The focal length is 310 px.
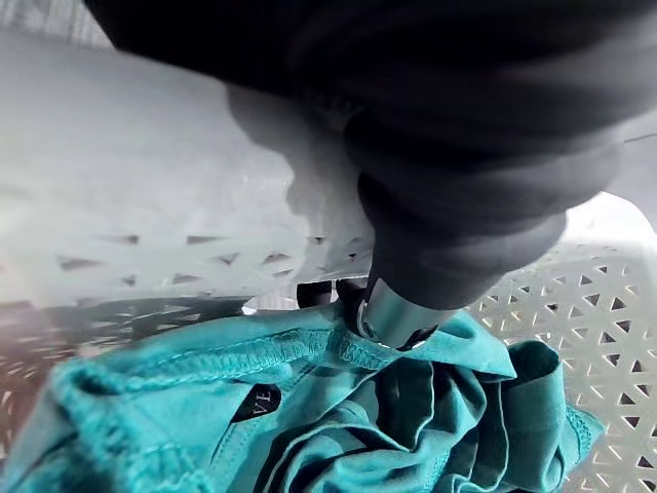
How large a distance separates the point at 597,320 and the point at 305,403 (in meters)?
0.188

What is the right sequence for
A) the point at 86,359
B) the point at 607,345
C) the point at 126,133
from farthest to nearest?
the point at 607,345 > the point at 86,359 > the point at 126,133

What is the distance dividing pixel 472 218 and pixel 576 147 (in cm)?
2.0

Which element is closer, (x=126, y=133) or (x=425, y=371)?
(x=126, y=133)

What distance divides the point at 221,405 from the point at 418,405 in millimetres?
67

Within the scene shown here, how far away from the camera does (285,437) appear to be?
0.317 feet

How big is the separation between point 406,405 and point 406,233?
0.243 feet

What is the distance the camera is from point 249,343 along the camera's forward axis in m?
0.087

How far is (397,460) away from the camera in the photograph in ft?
0.339

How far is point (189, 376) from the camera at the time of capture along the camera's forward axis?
79mm

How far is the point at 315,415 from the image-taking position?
0.099 meters

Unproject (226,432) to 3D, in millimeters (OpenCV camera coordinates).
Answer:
(-30, 48, 85)

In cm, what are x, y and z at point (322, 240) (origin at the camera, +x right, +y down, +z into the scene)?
(-0.3, -0.4, 8.0)

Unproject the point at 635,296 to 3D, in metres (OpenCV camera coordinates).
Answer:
(0.173, 0.023, 0.178)

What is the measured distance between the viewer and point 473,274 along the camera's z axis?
0.237 feet

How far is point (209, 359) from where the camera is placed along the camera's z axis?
82mm

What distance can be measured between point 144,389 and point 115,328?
0.028 meters

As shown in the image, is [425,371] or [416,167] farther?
[425,371]

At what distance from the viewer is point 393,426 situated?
112mm

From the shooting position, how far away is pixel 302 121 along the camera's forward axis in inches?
2.43

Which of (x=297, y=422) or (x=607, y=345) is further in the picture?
(x=607, y=345)

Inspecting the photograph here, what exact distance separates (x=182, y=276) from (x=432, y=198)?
0.061m

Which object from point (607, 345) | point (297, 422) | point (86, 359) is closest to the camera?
point (86, 359)
